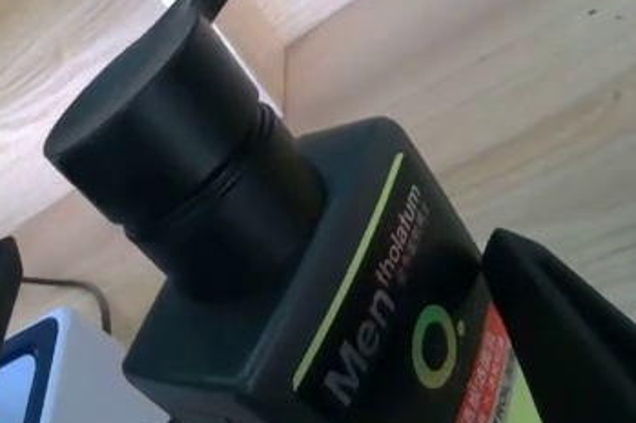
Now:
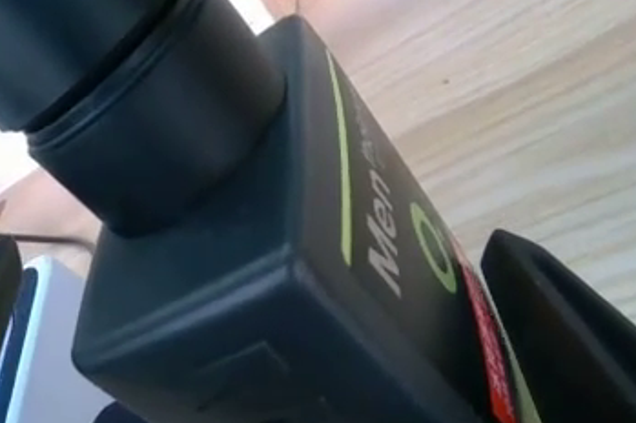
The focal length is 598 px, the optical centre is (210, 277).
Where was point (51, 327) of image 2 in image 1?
[70, 370]
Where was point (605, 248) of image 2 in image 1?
hidden
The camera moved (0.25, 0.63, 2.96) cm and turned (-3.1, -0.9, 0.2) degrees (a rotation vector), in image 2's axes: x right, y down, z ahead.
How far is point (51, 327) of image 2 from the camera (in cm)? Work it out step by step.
In image 1: (70, 370)
Lens distortion: small
Corrected for the turn = (70, 370) rotated by (3.1, 0.9, -0.2) degrees = (81, 337)
Disparity in x = 81 - 51 = 30 px
Pixels from centre = 81 - 210 = -129 px
Depth = (focal length × move right - pixels from centre × move ahead) / disparity = (598 × 0.25 - (-129) × 2.96) / 30 = (149.5 - (-381.84)) / 30 = 531.34 / 30 = 17.7 cm
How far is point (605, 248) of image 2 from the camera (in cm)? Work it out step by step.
In image 1: hidden, so can't triangulate
Depth ≈ 14.7 cm
